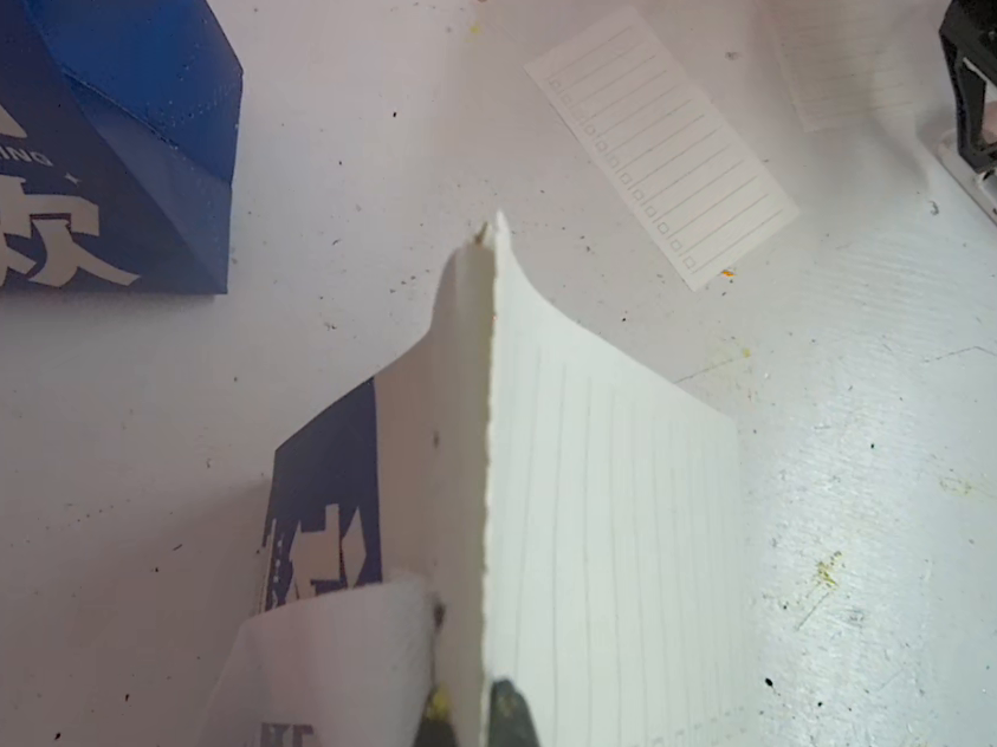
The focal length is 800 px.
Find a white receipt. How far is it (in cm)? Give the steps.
Location: (707, 201)
Endpoints: (580, 35), (746, 252)
Size in the image = √((746 − 580)² + (252 − 35)²) = 273 px
Actual size ≈ 13.6 cm
Depth = focal length × actual size ÷ size in the image = 800 × 13.6 ÷ 273 = 39.9 cm
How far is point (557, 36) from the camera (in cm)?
42.0
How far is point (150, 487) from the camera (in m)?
0.341
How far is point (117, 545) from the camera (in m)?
0.333
